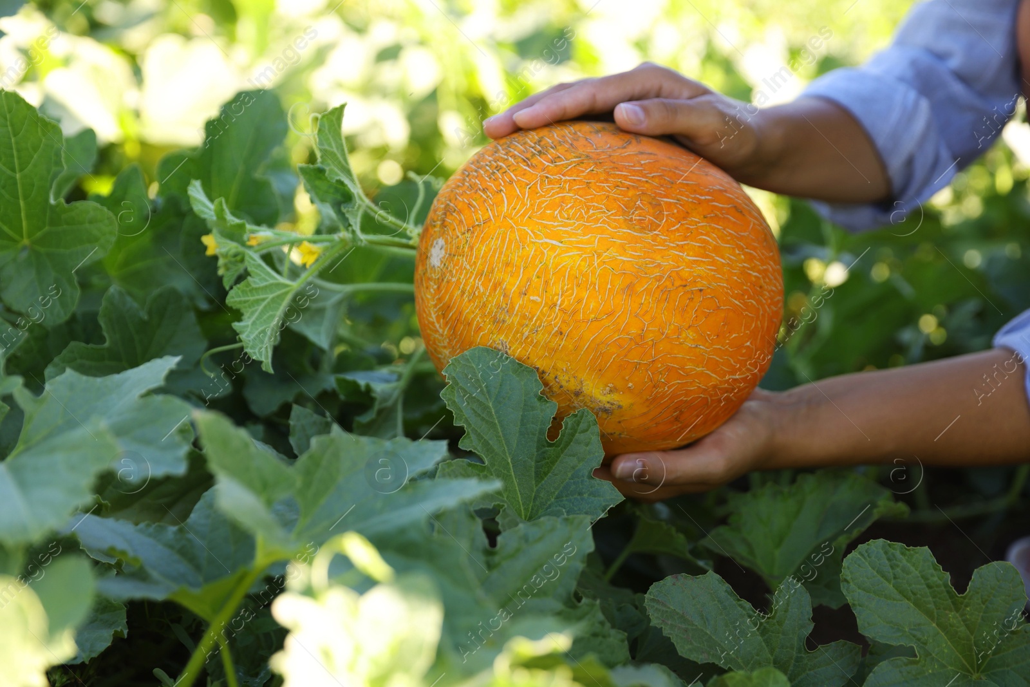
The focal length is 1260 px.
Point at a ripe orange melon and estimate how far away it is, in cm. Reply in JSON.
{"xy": [604, 279], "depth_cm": 76.4}
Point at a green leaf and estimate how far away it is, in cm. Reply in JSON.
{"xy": [329, 483], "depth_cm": 59.6}
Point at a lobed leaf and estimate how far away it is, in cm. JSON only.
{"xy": [803, 527], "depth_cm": 86.3}
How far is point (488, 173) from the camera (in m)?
0.81
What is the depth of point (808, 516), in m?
0.87
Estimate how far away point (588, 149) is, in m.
0.80
